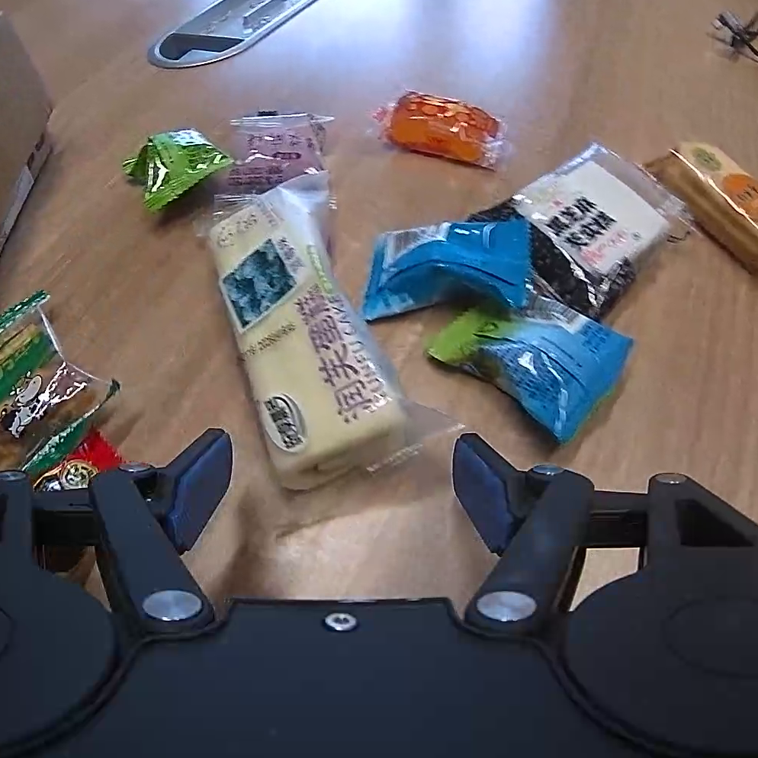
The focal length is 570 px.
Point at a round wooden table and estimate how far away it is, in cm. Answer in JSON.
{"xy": [554, 31], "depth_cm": 36.8}
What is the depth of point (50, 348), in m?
0.195
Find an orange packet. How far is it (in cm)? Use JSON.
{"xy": [440, 126], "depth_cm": 26.7}
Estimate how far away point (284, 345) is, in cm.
18.3
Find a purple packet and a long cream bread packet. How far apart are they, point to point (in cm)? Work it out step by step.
Purple packet: pixel (276, 157), depth ≈ 25.8 cm
Long cream bread packet: pixel (303, 336), depth ≈ 18.2 cm
Gap in the image plane ≈ 8.1 cm
Depth gap = 25.8 - 18.2 = 7.6 cm
Total distance = √(gap in the image plane² + depth gap²) = √(8.1² + 7.6²) = 11.1 cm
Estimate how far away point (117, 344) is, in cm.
22.5
